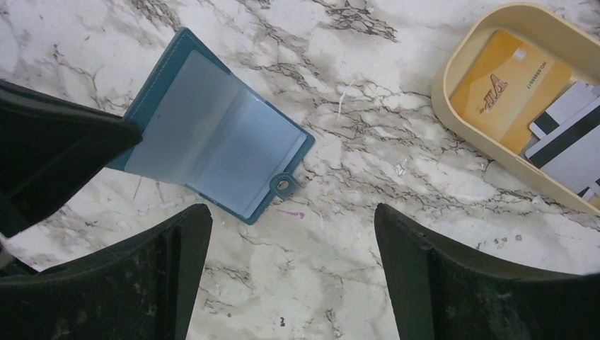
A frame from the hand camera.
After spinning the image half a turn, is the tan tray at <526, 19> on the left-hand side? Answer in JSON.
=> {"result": "yes"}
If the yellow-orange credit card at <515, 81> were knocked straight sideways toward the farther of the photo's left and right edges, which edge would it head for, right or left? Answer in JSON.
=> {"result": "left"}
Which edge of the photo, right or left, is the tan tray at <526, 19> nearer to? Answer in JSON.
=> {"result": "right"}
